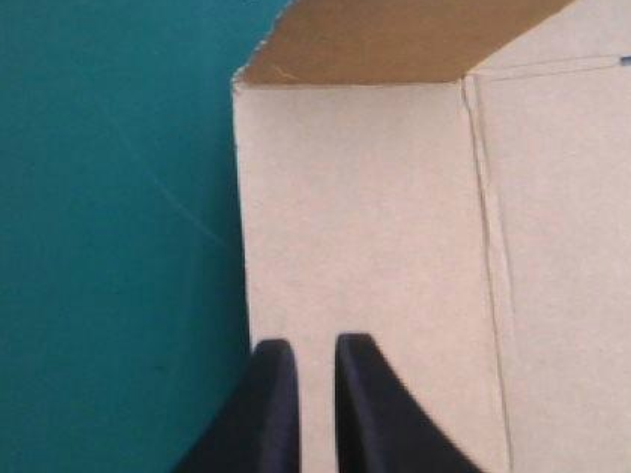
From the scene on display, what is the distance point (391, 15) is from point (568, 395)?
17.1 centimetres

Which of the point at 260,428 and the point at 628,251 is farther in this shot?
the point at 628,251

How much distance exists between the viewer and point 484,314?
1.005 ft

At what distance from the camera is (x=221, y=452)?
0.084 m

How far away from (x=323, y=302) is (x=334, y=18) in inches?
4.71

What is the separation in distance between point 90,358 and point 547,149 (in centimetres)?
21.5

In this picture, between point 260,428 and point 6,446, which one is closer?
point 260,428

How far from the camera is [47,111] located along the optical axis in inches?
13.09

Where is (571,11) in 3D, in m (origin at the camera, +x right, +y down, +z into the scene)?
(0.103, -0.091, 0.298)

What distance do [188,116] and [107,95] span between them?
3.9cm

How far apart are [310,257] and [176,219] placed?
6.9cm

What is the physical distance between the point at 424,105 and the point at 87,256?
0.162 metres

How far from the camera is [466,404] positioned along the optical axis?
308 millimetres

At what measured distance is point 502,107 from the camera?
0.303m

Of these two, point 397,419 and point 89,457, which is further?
point 89,457

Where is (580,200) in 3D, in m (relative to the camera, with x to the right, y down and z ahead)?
(0.106, -0.015, 0.300)

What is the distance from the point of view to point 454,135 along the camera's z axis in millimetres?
305

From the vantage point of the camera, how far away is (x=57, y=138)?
332 mm

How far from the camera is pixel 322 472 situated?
0.304 meters

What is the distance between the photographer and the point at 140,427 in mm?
330

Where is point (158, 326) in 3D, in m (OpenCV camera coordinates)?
(-0.069, 0.039, 0.328)
